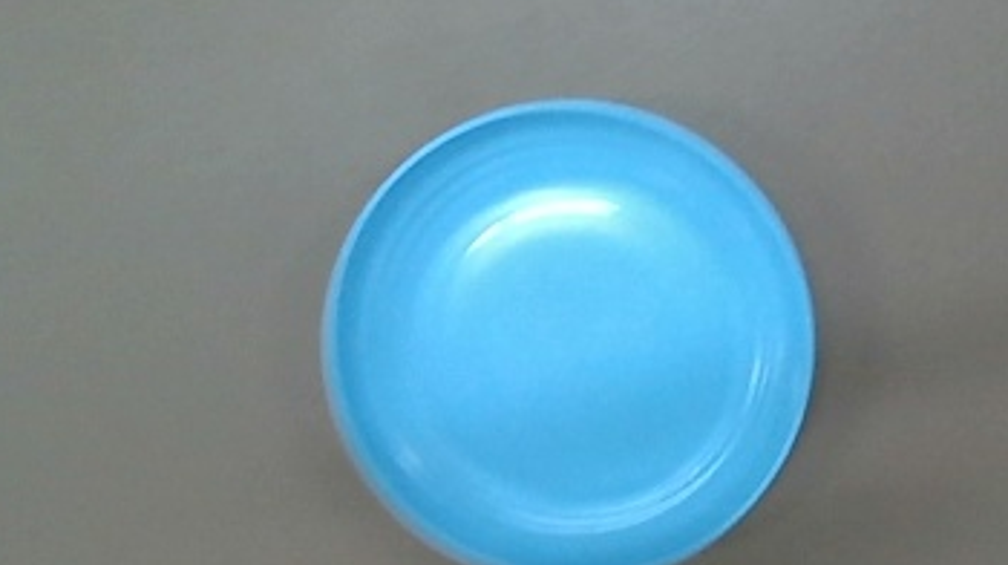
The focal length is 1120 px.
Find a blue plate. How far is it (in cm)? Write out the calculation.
Location: (568, 324)
Endpoints: (324, 343), (813, 343)
Apparent size = 813 - 324 = 489 px
Real size ≈ 19.7 cm
Depth = focal length × real size / apparent size = 1120 × 19.7 / 489 = 45.1 cm
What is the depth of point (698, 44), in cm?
44.9
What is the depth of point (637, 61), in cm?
45.0
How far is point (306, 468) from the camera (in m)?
0.487
